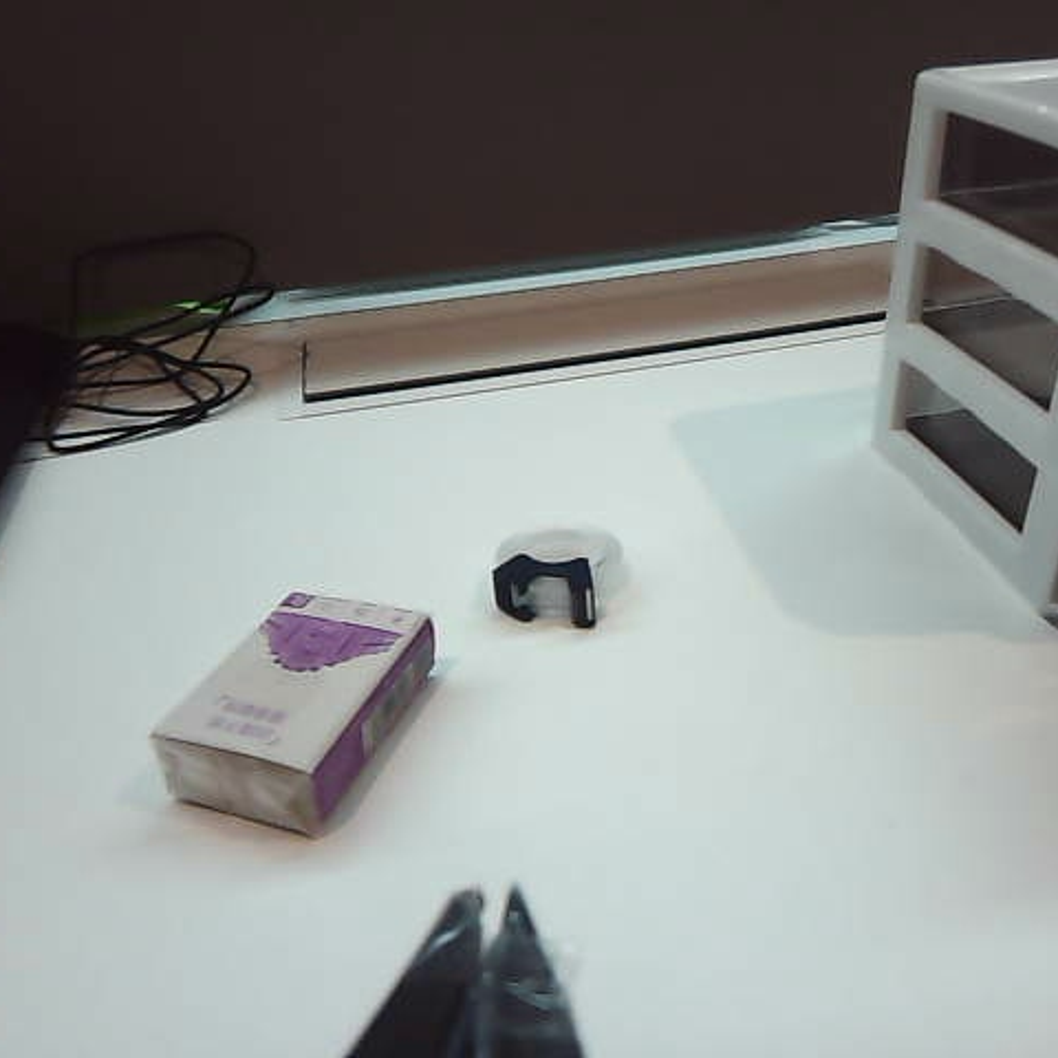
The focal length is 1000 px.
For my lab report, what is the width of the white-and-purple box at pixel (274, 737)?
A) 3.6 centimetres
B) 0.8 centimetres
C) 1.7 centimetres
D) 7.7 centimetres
D) 7.7 centimetres
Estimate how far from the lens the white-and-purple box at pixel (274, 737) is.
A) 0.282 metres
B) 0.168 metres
A) 0.282 metres
